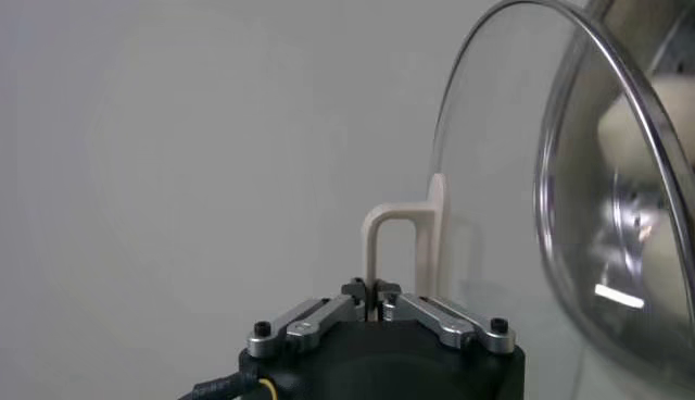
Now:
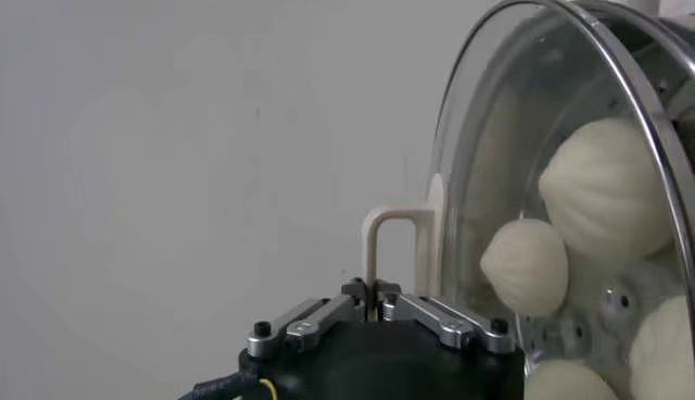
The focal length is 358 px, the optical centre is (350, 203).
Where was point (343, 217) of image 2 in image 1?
[414, 120]
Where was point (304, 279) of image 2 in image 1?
[366, 179]
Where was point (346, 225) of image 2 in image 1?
[416, 128]
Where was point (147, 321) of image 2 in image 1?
[203, 204]
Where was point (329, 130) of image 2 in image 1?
[411, 26]
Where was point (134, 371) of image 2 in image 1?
[185, 253]
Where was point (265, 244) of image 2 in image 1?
[331, 138]
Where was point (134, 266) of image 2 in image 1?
[196, 147]
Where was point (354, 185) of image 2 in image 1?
[429, 87]
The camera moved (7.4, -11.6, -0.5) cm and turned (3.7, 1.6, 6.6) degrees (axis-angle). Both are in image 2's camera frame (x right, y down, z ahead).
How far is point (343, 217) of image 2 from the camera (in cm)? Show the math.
In image 1: (414, 120)
Lens distortion: small
Without the rotation = (414, 120) rotated by (-3.7, -1.6, -6.6) degrees = (395, 138)
Parallax in y = 138 - 217 = -79 px
Pixels from centre = 138 - 203 = -65 px
Depth = (focal length * move down - pixels from centre * move ahead) / parallax = (358 * (-11.6) - (-65) * (-0.5)) / (-79) = (-4152.8 - 32.5) / (-79) = -4185.3 / (-79) = 53.0 cm
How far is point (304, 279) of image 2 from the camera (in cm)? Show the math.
In image 1: (366, 179)
Lens distortion: small
Without the rotation = (366, 179) rotated by (-3.7, -1.6, -6.6) degrees = (354, 201)
Parallax in y = 201 - 279 = -78 px
Pixels from centre = 201 - 203 = -2 px
Depth = (focal length * move down - pixels from centre * move ahead) / parallax = (358 * (-11.6) - (-2) * (-0.5)) / (-78) = (-4152.8 - 1) / (-78) = -4153.8 / (-78) = 53.3 cm
